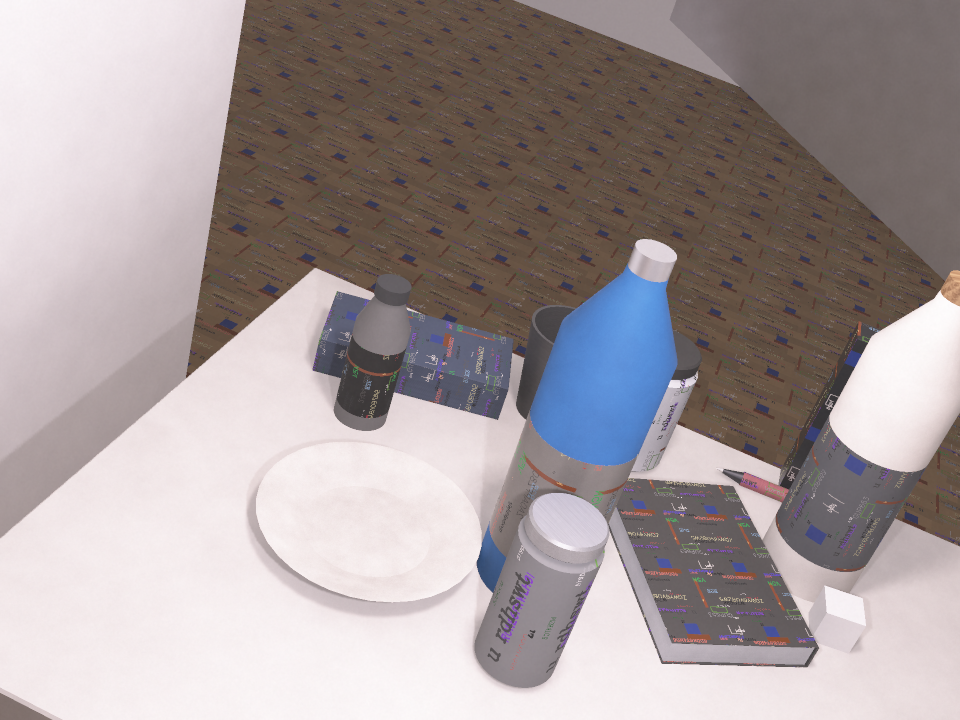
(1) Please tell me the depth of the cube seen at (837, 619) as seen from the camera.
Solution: It's 38.8 in away.
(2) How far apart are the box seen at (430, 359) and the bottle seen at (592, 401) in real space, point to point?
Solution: It's about 12.7 in.
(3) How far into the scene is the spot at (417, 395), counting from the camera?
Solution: Close to 44.7 in.
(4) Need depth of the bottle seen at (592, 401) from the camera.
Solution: Looks like 32.8 in.
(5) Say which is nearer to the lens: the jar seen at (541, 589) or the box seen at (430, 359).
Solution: It's the jar.
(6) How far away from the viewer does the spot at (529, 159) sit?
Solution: Close to 160.6 in.
